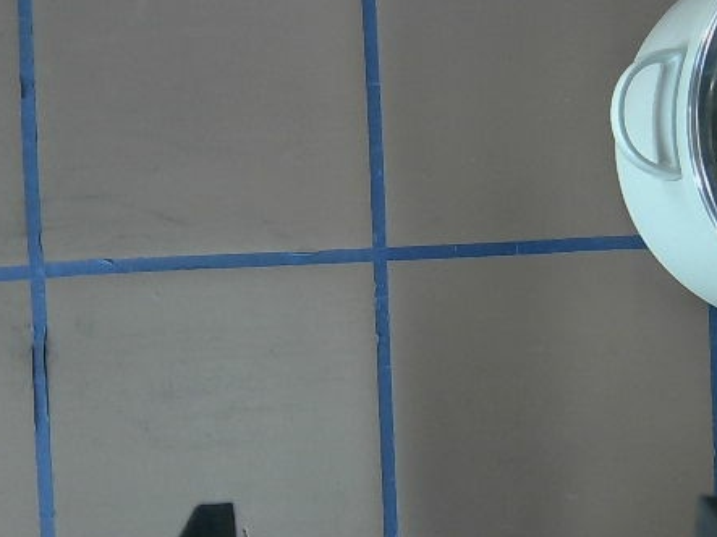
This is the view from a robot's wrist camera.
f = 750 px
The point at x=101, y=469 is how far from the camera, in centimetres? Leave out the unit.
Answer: 54.3
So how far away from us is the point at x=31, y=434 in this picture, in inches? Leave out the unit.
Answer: 21.4
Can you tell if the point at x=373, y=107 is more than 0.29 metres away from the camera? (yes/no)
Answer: yes
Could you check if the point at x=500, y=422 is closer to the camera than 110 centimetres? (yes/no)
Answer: yes
